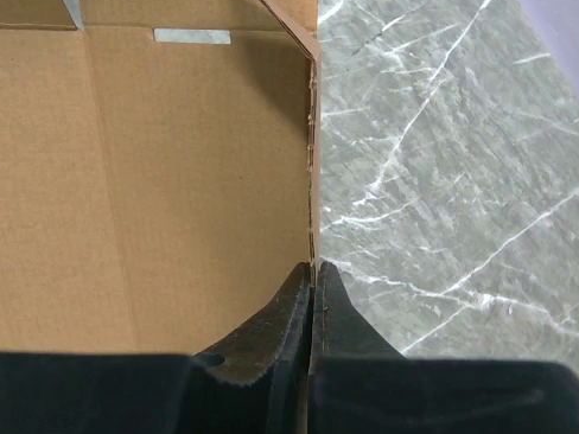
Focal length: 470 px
Point (494, 345) is farther from the camera than the box near (121, 172) by eight inches.
The depth of point (193, 225) is seven inches.
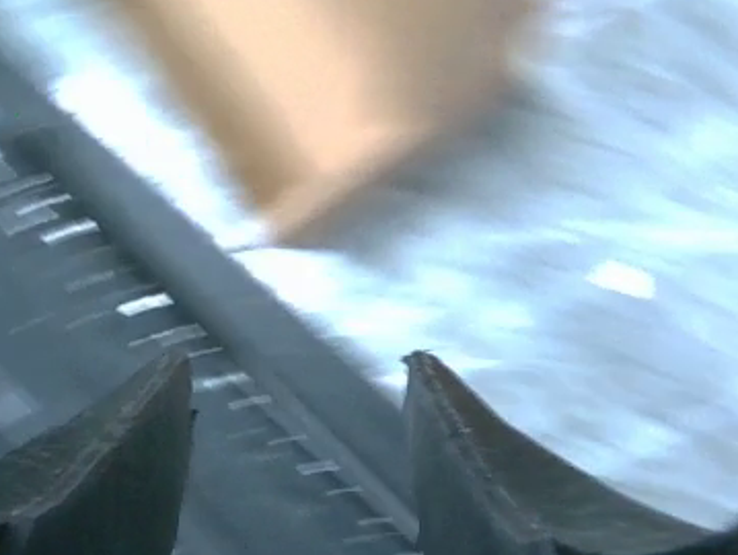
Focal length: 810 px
The depth of point (85, 50) is eleven inches.
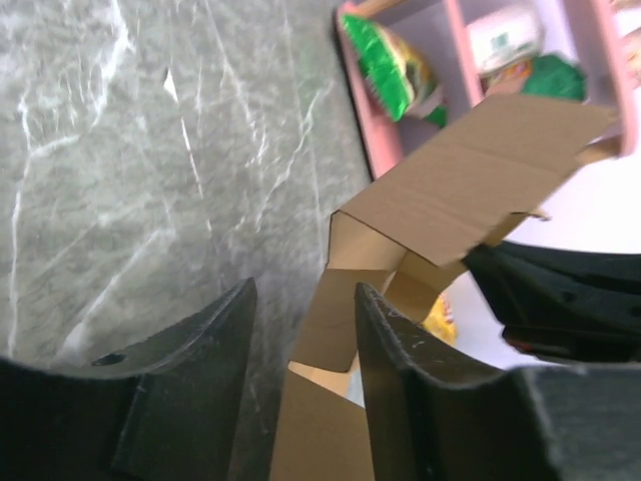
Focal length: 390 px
The depth of point (594, 289) is nine inches.
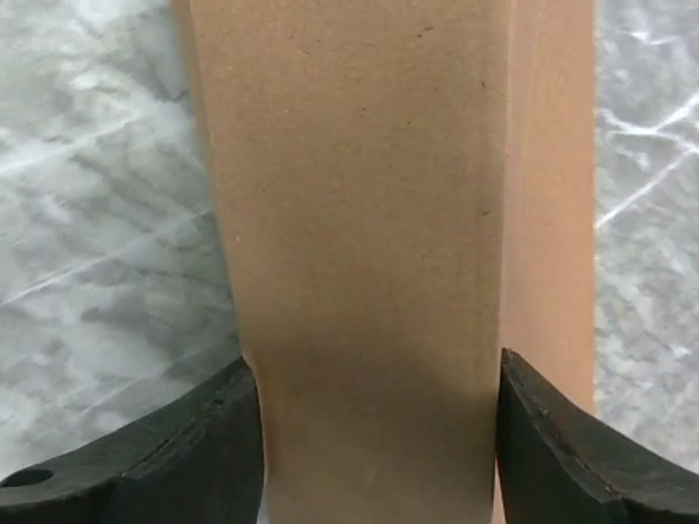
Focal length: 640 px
The depth of point (630, 369) is eleven inches.
